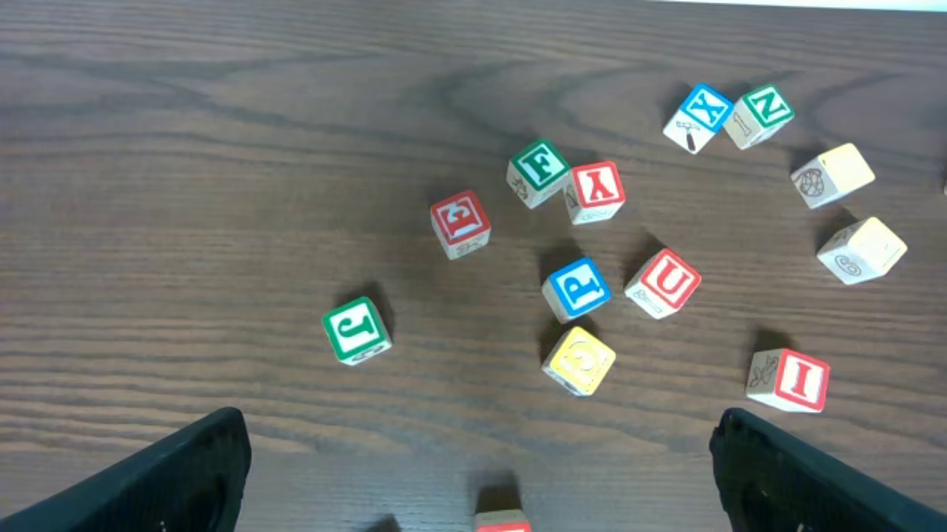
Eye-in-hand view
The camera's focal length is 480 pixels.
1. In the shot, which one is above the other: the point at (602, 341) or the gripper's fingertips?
the point at (602, 341)
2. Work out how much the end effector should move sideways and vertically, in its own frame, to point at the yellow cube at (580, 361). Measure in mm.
right 61, down 103
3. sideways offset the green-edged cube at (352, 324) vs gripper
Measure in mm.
left 73
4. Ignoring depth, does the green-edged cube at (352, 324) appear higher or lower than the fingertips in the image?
higher
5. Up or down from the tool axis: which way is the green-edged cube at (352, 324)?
down
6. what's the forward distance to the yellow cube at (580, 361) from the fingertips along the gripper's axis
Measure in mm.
159
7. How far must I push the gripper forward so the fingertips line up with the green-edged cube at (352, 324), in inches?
6.7
